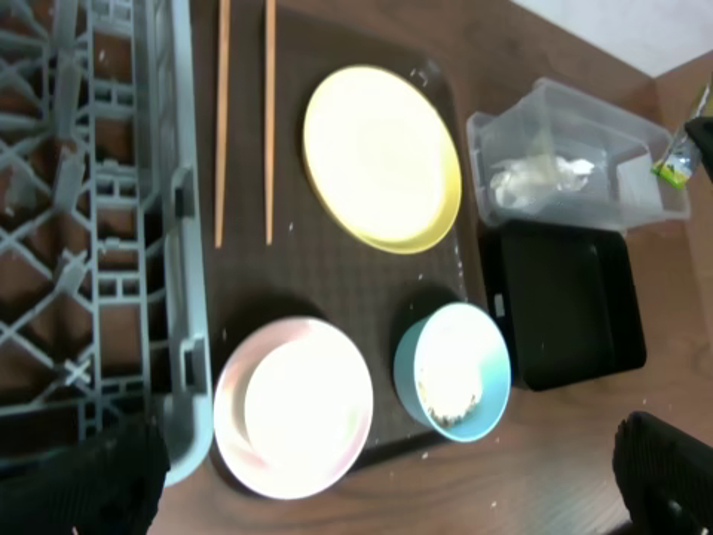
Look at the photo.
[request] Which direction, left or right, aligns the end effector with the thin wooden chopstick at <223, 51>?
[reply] Left
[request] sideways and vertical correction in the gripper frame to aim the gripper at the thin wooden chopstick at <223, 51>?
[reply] Left by 12.9 cm, up by 5.9 cm
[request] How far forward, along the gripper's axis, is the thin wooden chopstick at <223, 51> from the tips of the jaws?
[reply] 35.1 cm
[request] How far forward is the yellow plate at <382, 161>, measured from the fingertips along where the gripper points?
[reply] 40.2 cm
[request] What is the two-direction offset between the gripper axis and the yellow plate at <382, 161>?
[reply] Left by 0.3 cm, down by 4.3 cm
